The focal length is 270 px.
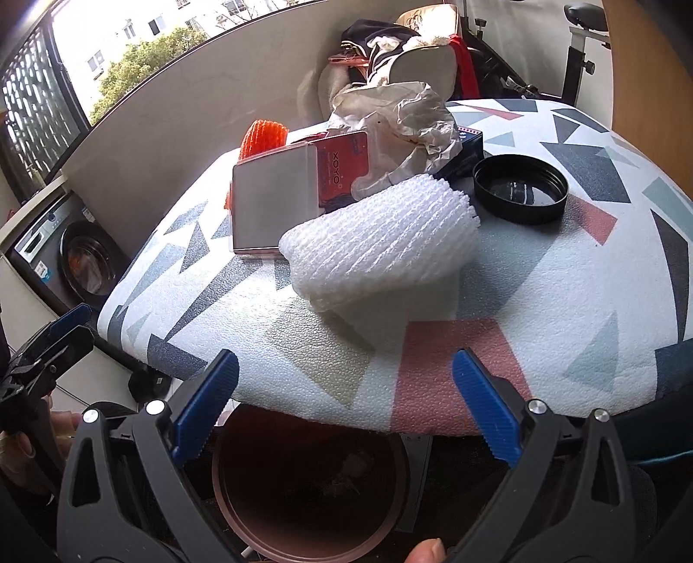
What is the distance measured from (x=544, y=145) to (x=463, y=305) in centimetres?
28.1

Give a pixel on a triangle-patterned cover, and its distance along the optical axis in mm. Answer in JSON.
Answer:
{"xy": [563, 312], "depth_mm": 125}

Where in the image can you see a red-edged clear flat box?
(286, 195)

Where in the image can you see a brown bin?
(312, 485)

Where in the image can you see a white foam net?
(380, 242)

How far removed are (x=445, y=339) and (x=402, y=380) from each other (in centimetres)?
3.5

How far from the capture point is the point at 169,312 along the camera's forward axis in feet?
0.85

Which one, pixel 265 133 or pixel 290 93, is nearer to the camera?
pixel 265 133

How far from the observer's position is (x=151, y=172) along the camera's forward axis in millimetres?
968

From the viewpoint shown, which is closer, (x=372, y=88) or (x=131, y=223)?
(x=372, y=88)

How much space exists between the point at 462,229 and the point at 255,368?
164mm

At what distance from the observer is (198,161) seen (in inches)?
41.56

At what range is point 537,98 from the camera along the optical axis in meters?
0.55

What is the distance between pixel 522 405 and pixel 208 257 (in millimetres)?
333

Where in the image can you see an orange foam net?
(263, 134)

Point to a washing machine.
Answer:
[65,255]

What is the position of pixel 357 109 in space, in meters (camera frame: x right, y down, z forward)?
(0.010, -0.160, 0.216)

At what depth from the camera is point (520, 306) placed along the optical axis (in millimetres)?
140

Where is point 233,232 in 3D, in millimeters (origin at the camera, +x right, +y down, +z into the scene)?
(-119, -48, 260)

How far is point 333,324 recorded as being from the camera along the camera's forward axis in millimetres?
180

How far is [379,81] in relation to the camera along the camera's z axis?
0.68 metres

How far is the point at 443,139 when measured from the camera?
18.8 centimetres

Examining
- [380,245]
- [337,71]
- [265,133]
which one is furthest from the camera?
[337,71]
